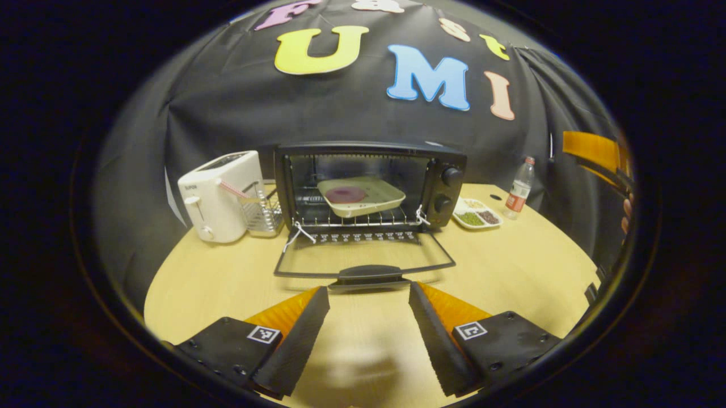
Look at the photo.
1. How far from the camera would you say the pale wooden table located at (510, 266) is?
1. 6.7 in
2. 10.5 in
2
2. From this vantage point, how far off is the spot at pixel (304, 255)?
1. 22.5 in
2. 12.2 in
2
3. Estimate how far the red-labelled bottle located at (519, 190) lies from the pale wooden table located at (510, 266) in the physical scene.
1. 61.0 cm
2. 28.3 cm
2
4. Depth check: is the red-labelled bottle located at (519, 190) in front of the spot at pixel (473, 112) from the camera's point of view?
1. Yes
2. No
1
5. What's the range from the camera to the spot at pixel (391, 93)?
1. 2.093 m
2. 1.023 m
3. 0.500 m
3
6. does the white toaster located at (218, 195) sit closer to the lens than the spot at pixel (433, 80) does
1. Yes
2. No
1
